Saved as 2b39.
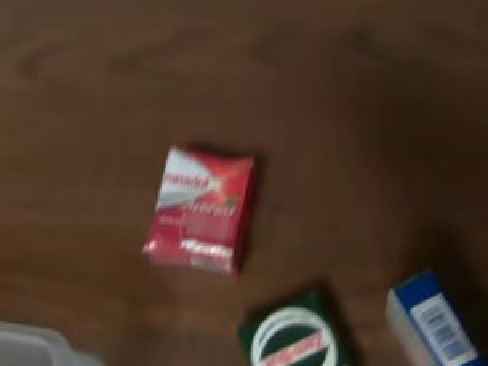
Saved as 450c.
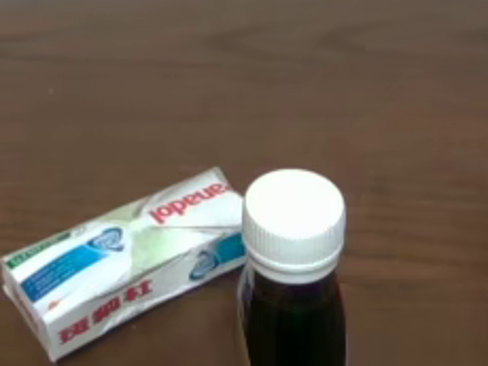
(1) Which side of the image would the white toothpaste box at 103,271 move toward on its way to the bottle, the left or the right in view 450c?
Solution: right
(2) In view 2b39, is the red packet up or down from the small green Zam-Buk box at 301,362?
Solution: up
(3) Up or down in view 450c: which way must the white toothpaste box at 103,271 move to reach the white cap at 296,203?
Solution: up
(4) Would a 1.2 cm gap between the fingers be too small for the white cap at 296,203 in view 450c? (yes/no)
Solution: yes
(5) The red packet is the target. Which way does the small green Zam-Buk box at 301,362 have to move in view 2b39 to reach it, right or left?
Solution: left
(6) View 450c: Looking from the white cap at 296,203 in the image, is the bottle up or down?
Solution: down
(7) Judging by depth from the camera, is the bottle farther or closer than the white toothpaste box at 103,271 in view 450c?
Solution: closer
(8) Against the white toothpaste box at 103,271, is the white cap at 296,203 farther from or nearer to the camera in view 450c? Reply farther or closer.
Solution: closer
